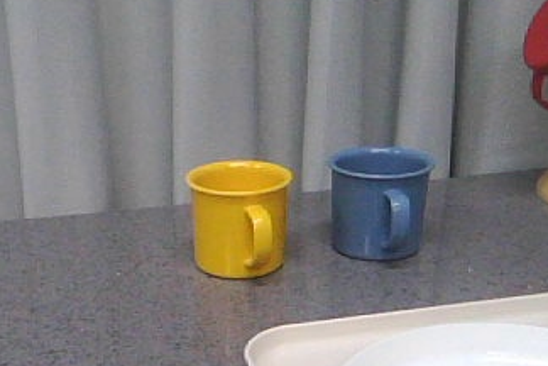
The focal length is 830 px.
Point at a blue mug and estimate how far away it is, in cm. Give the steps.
Pixel: (376, 182)
Edges: (333, 204), (426, 202)
Size in the image = √((426 - 333)² + (204 - 202)²) = 93 px
Actual size ≈ 6.6 cm
Distance from the camera = focal length × actual size / size in the image = 830 × 6.6 / 93 = 58.9 cm
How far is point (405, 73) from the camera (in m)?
0.753
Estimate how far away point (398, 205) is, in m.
0.575
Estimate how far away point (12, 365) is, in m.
0.492
